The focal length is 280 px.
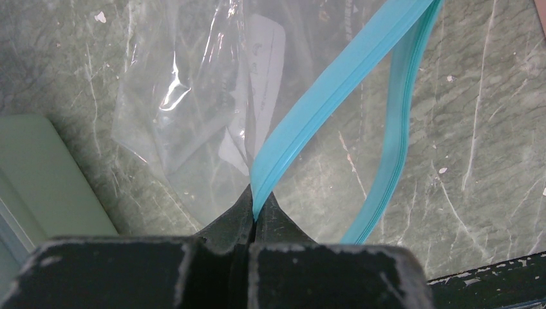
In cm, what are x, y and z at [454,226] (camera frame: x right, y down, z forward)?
(20.6, 8.0, 31.2)

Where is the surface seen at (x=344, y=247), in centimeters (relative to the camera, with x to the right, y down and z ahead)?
(0.9, 1.1, 3.4)

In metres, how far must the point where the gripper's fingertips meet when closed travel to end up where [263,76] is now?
0.173

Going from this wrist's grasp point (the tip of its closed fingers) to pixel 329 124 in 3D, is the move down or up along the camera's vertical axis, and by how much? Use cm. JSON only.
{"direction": "up", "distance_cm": 5.1}

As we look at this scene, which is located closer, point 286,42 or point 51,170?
point 286,42

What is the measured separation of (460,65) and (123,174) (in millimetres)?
391

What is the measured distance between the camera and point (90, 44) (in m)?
0.303

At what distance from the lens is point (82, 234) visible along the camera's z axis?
12.46 inches

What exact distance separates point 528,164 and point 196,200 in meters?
0.366

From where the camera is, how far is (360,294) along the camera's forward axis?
3.0 cm

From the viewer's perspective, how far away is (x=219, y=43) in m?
0.285

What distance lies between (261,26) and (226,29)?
0.036 meters

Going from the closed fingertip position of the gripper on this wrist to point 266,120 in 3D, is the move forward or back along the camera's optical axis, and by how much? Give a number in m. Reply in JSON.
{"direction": "forward", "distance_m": 0.154}

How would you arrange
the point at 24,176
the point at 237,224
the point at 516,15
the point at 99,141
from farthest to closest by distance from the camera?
1. the point at 99,141
2. the point at 24,176
3. the point at 516,15
4. the point at 237,224

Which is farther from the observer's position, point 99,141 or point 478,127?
point 99,141

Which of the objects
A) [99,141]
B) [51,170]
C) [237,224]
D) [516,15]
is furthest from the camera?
[99,141]

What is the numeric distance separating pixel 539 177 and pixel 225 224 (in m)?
0.349

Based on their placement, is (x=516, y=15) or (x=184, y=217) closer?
(x=516, y=15)

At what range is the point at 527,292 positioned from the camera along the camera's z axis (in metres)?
0.323

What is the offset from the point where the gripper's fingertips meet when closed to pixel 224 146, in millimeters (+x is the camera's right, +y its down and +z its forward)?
(-49, -29, 170)

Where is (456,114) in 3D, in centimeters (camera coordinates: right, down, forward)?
(18.4, -4.2, 27.6)

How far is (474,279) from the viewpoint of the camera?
12.88 inches

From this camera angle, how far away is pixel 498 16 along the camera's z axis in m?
0.246

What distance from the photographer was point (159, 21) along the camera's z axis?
11.28 inches

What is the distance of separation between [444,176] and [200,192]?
10.93 inches

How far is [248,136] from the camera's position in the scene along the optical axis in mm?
312

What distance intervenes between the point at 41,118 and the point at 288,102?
0.287 metres
